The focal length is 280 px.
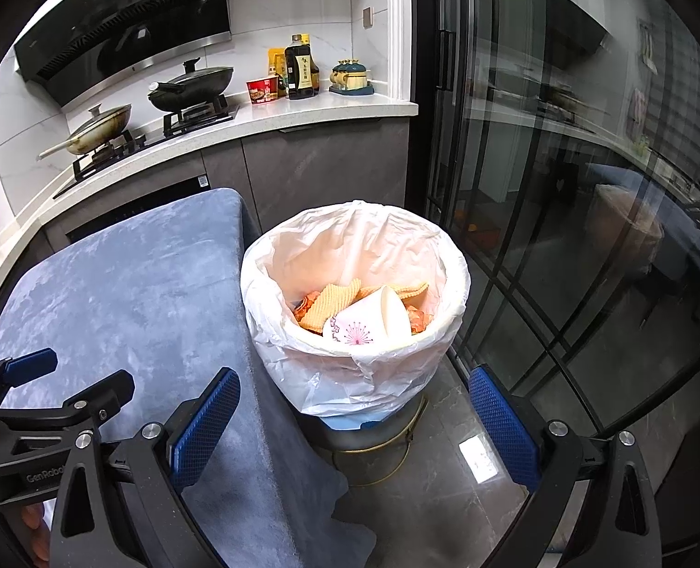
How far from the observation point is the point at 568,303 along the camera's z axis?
0.45 meters

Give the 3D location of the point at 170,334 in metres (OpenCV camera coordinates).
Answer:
(-0.181, 0.049, 0.243)

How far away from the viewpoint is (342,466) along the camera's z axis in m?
0.76

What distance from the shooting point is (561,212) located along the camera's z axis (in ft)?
1.40

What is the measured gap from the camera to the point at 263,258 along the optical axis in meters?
0.30

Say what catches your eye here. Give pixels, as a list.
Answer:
- glass door [560,203]

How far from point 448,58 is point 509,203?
19.53 inches

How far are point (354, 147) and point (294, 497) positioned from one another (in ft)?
2.76

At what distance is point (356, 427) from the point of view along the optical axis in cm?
31.6

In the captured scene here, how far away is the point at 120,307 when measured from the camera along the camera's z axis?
0.878ft

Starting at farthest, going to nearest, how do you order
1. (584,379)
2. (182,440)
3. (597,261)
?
(584,379) → (597,261) → (182,440)

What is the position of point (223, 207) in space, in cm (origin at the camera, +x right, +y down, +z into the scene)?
(-20.5, -12.5, 41.8)

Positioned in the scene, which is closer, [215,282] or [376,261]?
[215,282]

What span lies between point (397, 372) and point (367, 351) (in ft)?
0.16

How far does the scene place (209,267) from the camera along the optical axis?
0.31 meters

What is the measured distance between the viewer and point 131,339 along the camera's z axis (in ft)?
0.77

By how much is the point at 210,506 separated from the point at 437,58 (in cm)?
105.4

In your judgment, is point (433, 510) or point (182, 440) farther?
point (433, 510)
